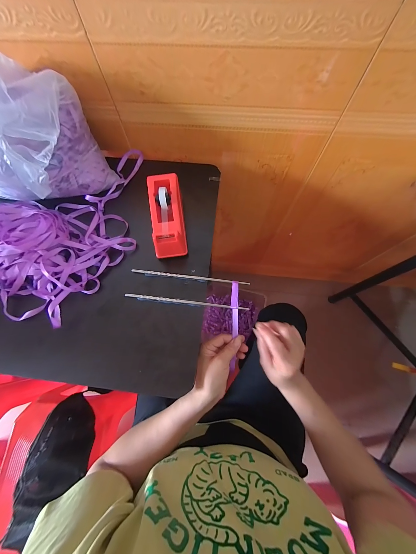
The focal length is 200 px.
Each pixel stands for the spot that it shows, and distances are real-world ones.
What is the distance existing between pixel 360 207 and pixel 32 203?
2.841 ft

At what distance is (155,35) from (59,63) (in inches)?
7.44

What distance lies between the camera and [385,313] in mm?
1176

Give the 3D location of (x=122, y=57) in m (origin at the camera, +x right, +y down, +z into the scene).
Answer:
(-0.145, -0.374, 0.339)

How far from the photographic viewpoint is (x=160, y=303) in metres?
0.361

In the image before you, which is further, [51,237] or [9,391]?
[9,391]

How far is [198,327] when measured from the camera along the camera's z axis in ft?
1.139

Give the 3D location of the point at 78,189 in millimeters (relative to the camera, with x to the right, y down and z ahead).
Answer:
(-276, -186, 426)

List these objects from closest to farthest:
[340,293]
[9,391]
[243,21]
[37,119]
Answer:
1. [243,21]
2. [37,119]
3. [9,391]
4. [340,293]

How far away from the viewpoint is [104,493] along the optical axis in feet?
0.828

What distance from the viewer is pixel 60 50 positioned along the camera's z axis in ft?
1.121

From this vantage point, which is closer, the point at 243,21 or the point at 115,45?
the point at 243,21

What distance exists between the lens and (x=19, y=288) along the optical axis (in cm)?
36.6

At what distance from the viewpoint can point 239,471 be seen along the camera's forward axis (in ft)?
0.901

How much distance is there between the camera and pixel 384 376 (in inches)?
38.77

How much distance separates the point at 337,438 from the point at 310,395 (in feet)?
0.240

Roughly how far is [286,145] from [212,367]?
0.495 metres

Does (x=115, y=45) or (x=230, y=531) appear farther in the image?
(x=115, y=45)

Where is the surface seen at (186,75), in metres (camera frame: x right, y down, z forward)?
(-0.039, -0.357, 0.354)

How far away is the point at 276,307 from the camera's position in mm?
842

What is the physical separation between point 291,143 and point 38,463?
91.5 centimetres

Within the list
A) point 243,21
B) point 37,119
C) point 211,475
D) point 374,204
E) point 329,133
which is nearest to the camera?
point 211,475

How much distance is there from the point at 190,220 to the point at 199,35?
28.2 centimetres
